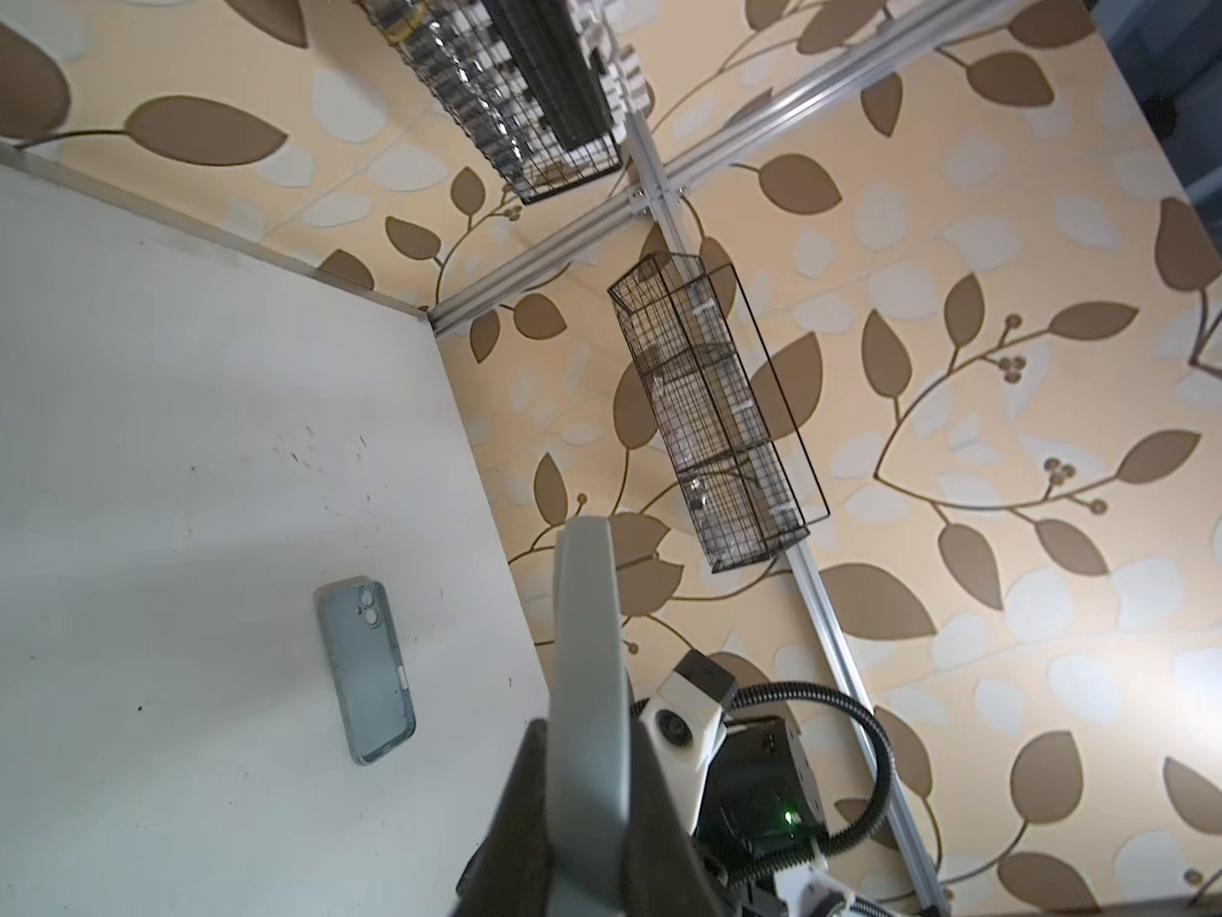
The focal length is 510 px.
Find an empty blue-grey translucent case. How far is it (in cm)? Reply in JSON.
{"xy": [369, 670], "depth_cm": 49.3}
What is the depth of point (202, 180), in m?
0.487
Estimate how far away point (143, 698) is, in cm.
33.6
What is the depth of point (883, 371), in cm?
67.3
